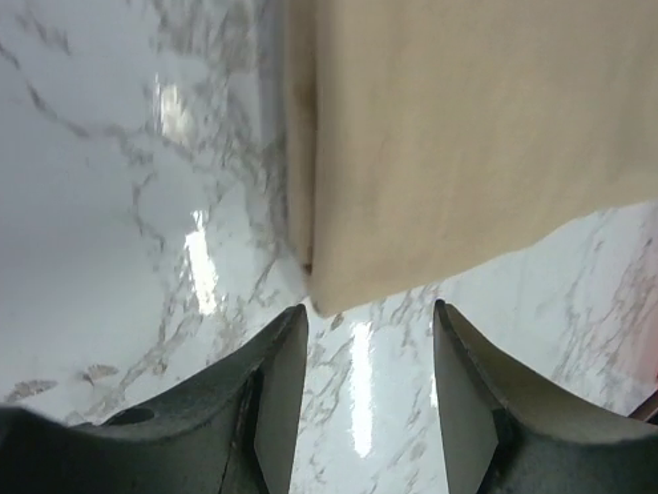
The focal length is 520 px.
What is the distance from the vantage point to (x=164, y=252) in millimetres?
169

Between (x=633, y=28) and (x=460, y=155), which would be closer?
(x=460, y=155)

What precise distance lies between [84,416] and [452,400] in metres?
0.12

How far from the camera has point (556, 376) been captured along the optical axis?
0.38 meters

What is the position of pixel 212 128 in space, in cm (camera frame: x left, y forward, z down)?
(3.5, 16.3, -3.6)

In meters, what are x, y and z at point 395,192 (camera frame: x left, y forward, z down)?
(-0.024, 0.184, -0.019)

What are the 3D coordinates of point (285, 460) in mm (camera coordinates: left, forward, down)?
(10, 116, 47)

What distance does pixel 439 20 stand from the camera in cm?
16.6

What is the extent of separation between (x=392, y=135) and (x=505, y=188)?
64mm

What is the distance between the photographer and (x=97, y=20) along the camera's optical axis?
0.14 m

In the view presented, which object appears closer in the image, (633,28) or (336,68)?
(336,68)

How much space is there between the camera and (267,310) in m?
0.20

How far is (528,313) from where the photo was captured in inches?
12.47

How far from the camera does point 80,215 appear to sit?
15.1 centimetres

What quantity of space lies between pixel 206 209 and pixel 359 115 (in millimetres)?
58

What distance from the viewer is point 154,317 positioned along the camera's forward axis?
0.17m

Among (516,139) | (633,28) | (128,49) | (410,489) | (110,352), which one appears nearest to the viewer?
(128,49)

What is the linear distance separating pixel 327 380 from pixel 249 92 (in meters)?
0.13

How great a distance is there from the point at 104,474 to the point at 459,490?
0.257 ft

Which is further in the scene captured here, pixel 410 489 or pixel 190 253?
pixel 410 489

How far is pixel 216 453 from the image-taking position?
0.218 ft

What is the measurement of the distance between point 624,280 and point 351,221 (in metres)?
0.30

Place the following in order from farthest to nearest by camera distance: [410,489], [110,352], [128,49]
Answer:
1. [410,489]
2. [110,352]
3. [128,49]
